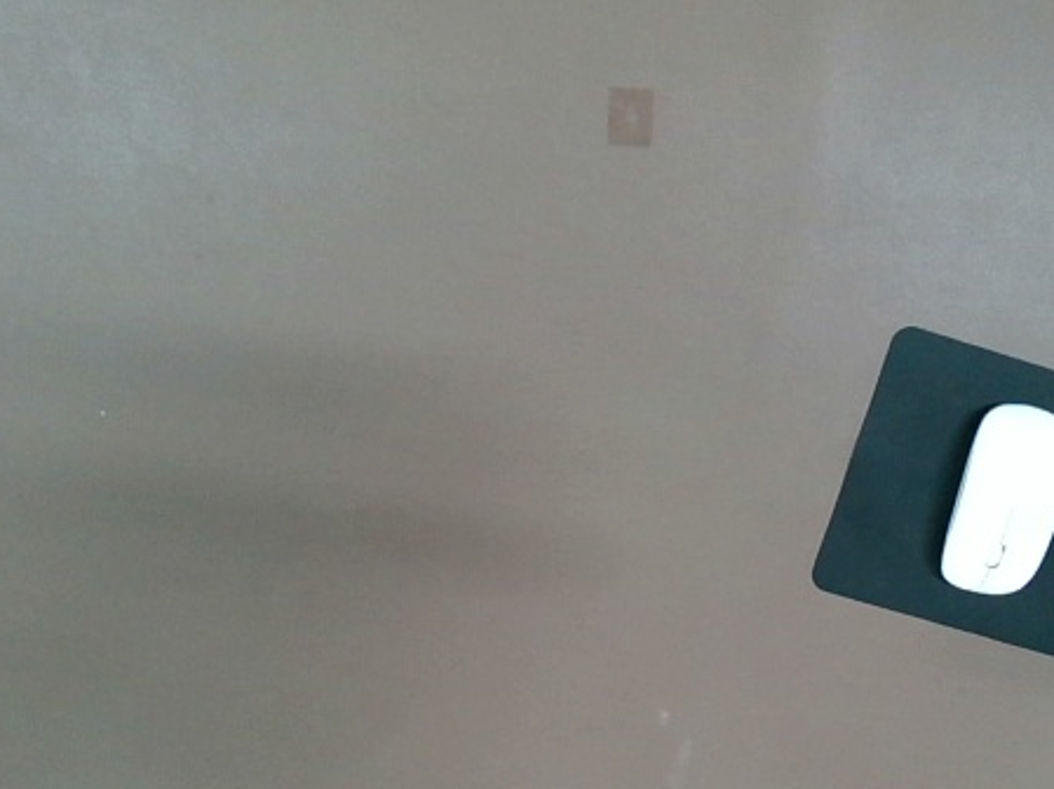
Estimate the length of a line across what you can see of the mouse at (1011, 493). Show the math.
Actual size ≈ 11.1 cm
Endpoints: (983, 593), (1036, 408)
Size in the image = sqrt((1036 - 983)^2 + (593 - 408)^2) = 192 px
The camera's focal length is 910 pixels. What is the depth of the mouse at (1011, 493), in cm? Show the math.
Depth = focal length * actual size / size in the image = 910 * 11.1 / 192 = 52.6 cm
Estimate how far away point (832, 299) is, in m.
0.510
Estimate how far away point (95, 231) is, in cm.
50.2
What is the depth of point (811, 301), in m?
0.510
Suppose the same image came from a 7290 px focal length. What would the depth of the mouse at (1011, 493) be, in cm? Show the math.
Depth = focal length * actual size / size in the image = 7290 * 11.1 / 192 = 421.5 cm
